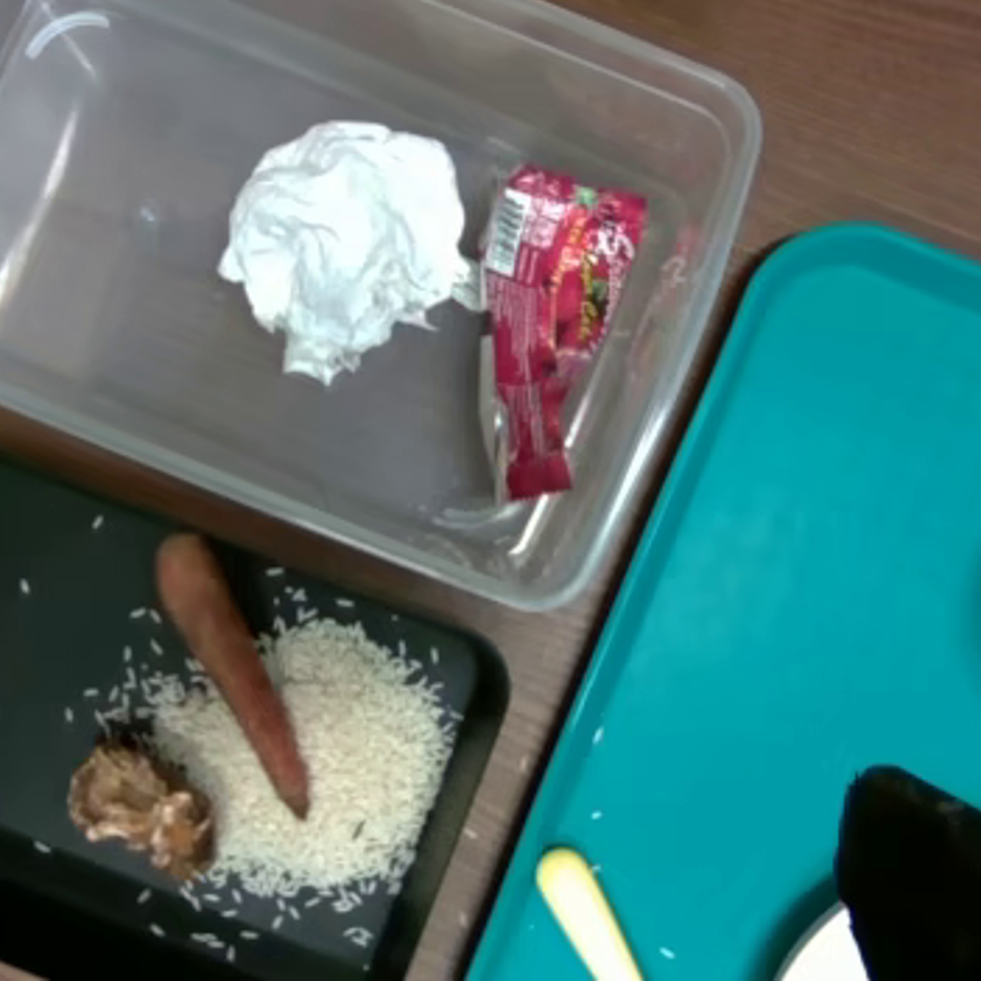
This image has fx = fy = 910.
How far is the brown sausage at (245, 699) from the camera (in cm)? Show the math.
Actual size ≈ 12.7 cm
Endpoints: (167, 538), (302, 817)
Size in the image = √((302 − 167)² + (817 − 538)²) = 310 px
Depth = focal length × actual size / size in the image = 910 × 12.7 / 310 = 37.3 cm
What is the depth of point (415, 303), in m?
0.364
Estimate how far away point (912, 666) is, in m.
0.386
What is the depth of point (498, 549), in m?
0.387
